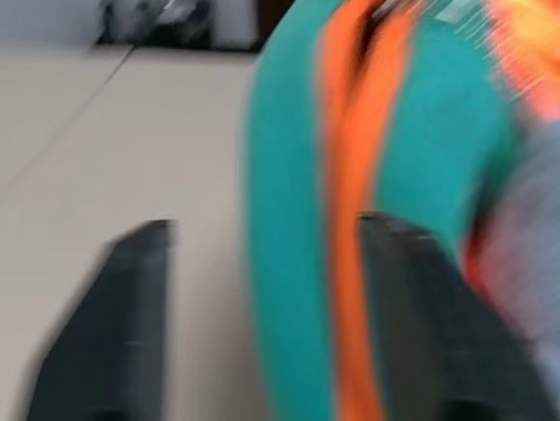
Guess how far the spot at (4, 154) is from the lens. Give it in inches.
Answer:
23.7
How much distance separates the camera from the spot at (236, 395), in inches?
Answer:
15.5
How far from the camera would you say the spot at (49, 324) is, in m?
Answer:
0.432
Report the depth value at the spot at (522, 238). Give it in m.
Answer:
0.196
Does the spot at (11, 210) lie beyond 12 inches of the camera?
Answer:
yes
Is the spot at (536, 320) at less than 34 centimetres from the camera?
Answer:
yes
